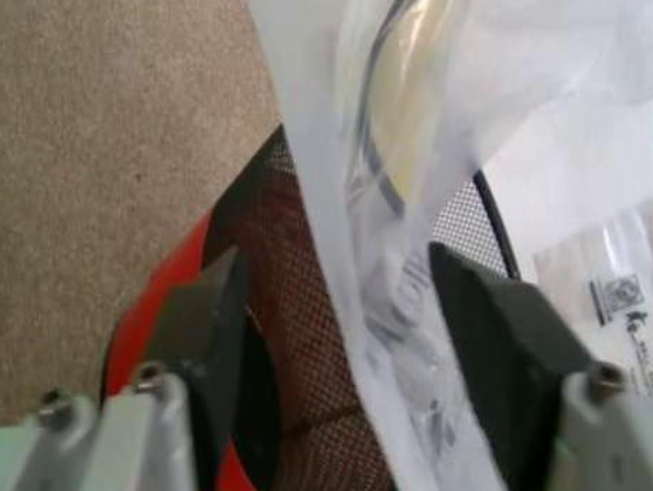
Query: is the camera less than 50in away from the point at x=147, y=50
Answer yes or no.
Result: yes
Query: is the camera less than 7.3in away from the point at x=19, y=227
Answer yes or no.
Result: no
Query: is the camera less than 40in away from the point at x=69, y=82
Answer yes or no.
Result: yes
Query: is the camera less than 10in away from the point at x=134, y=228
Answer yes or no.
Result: no
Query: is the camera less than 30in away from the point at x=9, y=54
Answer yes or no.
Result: yes
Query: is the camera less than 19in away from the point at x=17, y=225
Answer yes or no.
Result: yes
